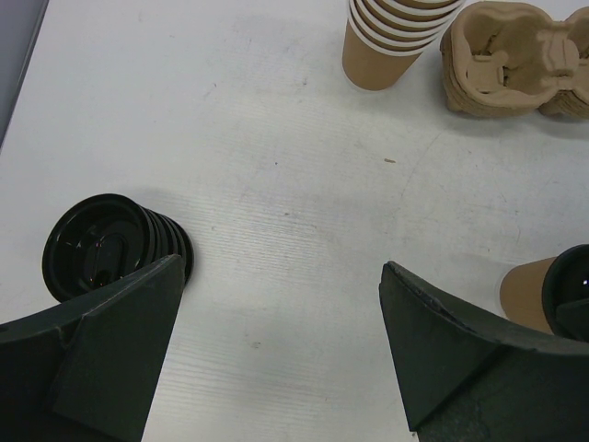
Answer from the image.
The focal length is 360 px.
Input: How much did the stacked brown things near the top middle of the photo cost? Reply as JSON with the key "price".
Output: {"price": "can't tell from the photo"}
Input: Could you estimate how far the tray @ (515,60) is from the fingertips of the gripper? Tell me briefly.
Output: It's 373 millimetres.
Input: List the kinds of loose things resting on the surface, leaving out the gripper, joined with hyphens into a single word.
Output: cups-lids-carriers
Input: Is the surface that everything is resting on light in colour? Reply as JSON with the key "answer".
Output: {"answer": "yes"}
